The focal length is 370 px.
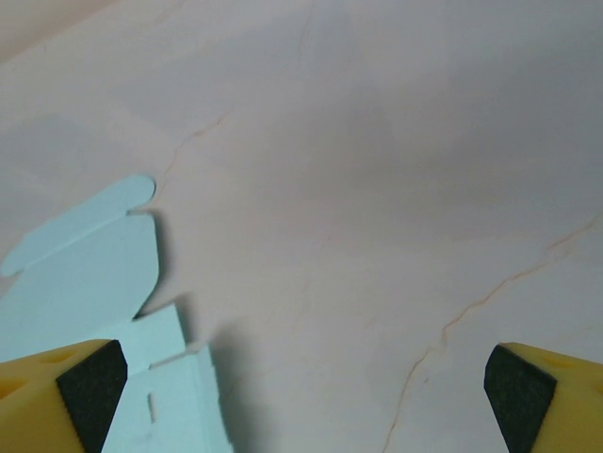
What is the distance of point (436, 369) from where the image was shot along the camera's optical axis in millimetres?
206

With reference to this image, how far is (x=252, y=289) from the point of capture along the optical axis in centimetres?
26.7

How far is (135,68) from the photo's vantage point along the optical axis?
0.40 m

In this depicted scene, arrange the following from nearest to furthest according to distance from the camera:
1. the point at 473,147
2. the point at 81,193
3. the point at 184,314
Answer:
1. the point at 473,147
2. the point at 184,314
3. the point at 81,193

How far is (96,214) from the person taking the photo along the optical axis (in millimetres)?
357

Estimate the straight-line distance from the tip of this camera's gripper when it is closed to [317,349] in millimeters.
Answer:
150

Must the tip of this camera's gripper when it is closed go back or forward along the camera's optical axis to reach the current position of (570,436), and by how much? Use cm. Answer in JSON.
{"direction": "back", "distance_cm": 2.7}

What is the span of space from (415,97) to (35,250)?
393 millimetres

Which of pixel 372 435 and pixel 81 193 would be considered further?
pixel 81 193

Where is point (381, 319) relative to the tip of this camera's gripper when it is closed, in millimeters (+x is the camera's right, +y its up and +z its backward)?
(48, -23, -132)

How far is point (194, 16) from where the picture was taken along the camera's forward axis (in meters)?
0.38

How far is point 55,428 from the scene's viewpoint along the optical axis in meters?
0.07

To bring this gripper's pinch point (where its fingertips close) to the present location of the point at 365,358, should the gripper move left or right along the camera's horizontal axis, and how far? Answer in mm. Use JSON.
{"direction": "right", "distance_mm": 38}

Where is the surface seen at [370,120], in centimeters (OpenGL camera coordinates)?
(5.1, 7.6, -26.6)

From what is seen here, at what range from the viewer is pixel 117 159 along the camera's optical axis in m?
0.37

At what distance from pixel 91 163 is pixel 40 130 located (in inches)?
4.76

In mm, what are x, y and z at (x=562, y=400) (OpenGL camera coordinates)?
(49, -32, -68)

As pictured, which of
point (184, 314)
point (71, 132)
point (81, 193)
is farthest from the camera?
point (71, 132)

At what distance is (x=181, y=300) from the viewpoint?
0.952ft

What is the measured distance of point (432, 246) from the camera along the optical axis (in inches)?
8.86

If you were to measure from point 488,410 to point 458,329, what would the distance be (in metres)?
0.04

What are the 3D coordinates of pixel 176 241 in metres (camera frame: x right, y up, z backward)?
(-0.102, -0.012, -0.308)

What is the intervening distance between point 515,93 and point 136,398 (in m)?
0.34

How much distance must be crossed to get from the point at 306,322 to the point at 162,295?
5.04 inches

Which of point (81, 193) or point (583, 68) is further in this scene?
point (81, 193)

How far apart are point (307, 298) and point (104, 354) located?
0.17 meters

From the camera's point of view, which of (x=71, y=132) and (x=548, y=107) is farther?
(x=71, y=132)
